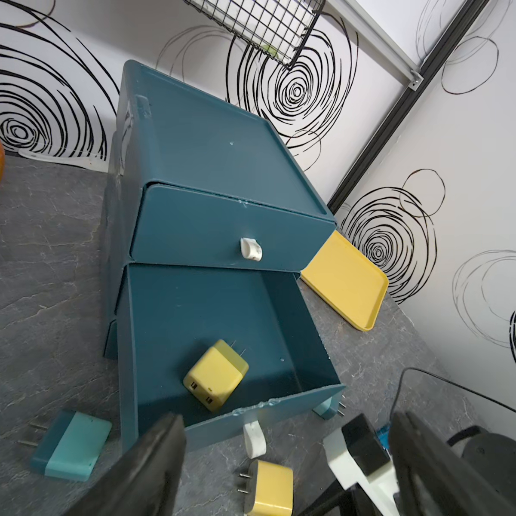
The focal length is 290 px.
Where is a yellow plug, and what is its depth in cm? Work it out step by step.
Position in the image: (213, 379)
Opposite edges: (198, 359), (233, 390)
Apparent size = sqrt((233 - 198)^2 + (390 - 359)^2) = 47 px
Physical size ≈ 4.0 cm
Depth = focal length * physical size / apparent size = 290 * 4.0 / 47 = 24.7 cm
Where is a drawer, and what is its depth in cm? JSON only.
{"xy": [182, 307], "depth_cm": 31.2}
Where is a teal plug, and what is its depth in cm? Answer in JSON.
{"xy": [67, 452], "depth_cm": 23.3}
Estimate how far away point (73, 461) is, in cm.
23.2
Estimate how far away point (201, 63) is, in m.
0.516
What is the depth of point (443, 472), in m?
0.066
